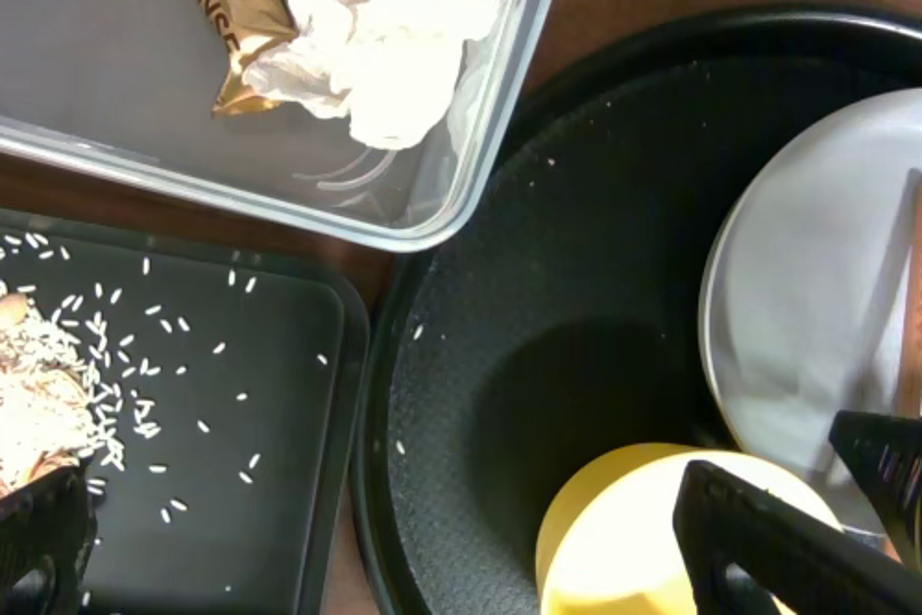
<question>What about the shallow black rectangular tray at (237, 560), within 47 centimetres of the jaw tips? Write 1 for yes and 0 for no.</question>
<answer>1</answer>
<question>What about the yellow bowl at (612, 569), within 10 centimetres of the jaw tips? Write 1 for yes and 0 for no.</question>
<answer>0</answer>
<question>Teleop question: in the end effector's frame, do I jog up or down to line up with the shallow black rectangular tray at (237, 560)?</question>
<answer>down</answer>
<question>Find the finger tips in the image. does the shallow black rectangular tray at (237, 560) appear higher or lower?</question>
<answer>lower</answer>
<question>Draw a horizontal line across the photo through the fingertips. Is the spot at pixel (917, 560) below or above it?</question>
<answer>below</answer>
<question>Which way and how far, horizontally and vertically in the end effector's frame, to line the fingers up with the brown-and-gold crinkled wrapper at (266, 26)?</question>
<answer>left by 4.4 centimetres; up by 6.1 centimetres</answer>
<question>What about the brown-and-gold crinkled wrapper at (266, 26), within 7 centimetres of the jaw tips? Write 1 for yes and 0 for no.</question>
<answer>0</answer>
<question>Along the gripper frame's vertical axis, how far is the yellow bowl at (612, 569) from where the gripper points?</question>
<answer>down by 15.5 centimetres</answer>
